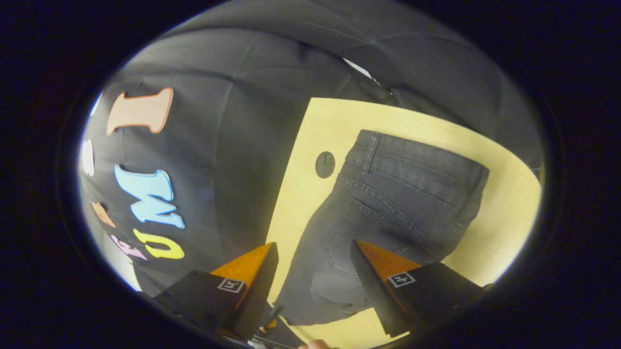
- At what distance from the camera does the surface at (263, 201) appear? In mm, please. A rough figure will do. Say it as you would aloud.
- six hundred fifteen millimetres
- Could you estimate how far the surface at (427, 106) is from the camera? In mm, please. A rough figure will do. Say it as you would aloud.
- four hundred one millimetres
- Is the camera more than 1400 millimetres away from the surface at (269, 169)?
- no
- what depth is the surface at (256, 104) at
In mm, please. A rough figure will do. Say it as you would aloud.
- four hundred forty-two millimetres
